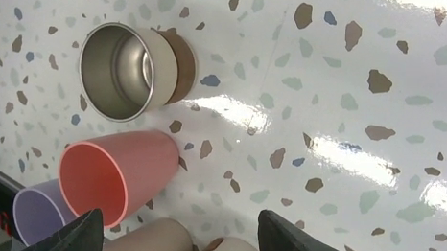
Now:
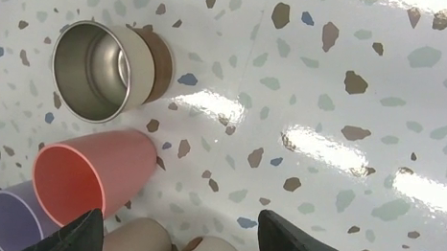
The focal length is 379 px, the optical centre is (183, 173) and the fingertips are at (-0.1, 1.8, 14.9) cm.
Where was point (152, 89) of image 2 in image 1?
[174, 90]
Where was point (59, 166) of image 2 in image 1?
[84, 164]
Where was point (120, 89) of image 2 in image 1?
[143, 90]
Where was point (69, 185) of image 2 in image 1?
[94, 183]
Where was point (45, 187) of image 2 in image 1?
[70, 185]
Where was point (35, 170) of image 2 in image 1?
[60, 168]
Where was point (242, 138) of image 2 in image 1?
[263, 138]
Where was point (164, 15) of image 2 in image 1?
[188, 18]
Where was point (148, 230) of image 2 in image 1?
[169, 230]
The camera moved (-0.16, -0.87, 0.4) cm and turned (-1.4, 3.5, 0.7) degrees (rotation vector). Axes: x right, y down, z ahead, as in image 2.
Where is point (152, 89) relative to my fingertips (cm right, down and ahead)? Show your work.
Same point in image 1: (174, 90)
Lens distortion: small, but the parallax is too slight for a reliable depth
Depth: about 31.9 cm
Right of the camera = (x - centre x) * depth / focal length = (152 - 183) * 31.9 / 379 = -2.6 cm
Down from the camera = (y - centre y) * depth / focal length = (89 - 173) * 31.9 / 379 = -7.1 cm
Offset = (right, down, depth) - fingertips = (-2.6, -7.1, 31.9) - (-0.1, 1.8, 14.9) = (-2.5, -8.9, 17.0) cm
Between the fingers? no
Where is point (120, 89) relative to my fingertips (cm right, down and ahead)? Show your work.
Same point in image 1: (143, 90)
Lens distortion: small
Without the rotation = (143, 90) rotated by (1.4, -3.5, -0.7) degrees = (118, 80)
Parallax in y = 80 - 89 = -9 px, too small to triangulate
Depth: about 37.5 cm
Right of the camera = (x - centre x) * depth / focal length = (120 - 183) * 37.5 / 379 = -6.2 cm
Down from the camera = (y - centre y) * depth / focal length = (89 - 173) * 37.5 / 379 = -8.3 cm
Offset = (right, down, depth) - fingertips = (-6.2, -8.3, 37.5) - (-0.1, 1.8, 14.9) = (-6.1, -10.1, 22.6) cm
Between the fingers? no
